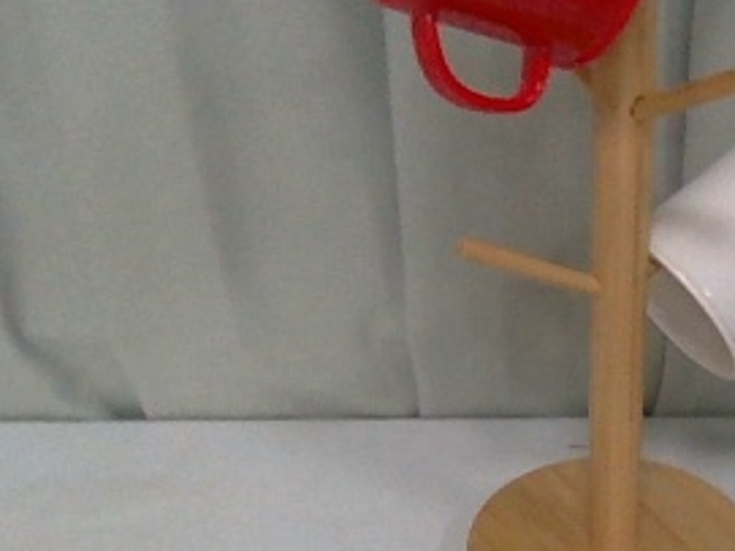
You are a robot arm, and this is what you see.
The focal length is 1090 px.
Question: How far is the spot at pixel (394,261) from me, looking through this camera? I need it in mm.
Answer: That's 513 mm.

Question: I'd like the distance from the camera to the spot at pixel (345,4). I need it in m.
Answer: I'd say 0.46 m.

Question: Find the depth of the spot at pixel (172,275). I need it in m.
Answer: Depth: 0.53 m.

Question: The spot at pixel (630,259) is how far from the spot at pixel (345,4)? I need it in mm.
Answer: 162 mm

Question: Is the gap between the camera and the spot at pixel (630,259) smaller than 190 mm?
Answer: no

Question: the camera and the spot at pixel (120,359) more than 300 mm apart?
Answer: yes

